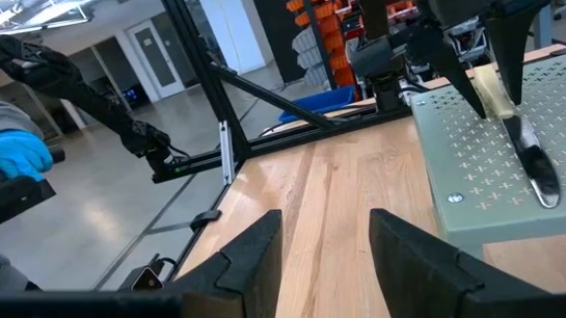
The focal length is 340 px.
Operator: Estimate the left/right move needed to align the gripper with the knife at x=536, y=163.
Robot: For the knife at x=536, y=163: 13.9 centimetres right.
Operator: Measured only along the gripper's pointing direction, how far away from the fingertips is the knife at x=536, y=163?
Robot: About 9.6 centimetres, forward only.
